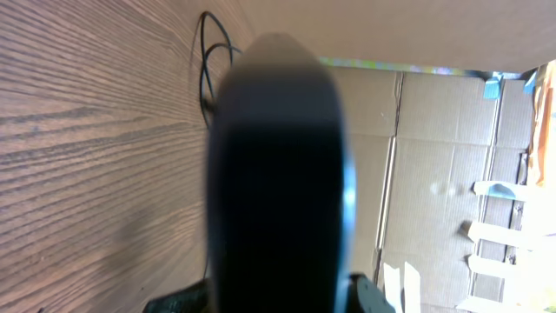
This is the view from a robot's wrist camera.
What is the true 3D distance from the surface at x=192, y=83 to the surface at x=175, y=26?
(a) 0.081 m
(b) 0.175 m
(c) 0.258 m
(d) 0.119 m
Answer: a
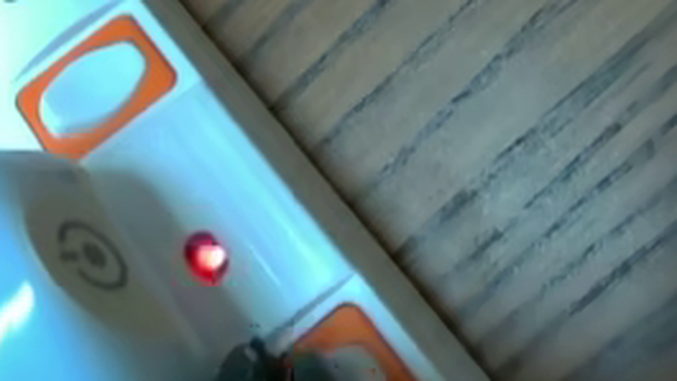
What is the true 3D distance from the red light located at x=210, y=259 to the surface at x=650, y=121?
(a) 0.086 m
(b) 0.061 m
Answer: b
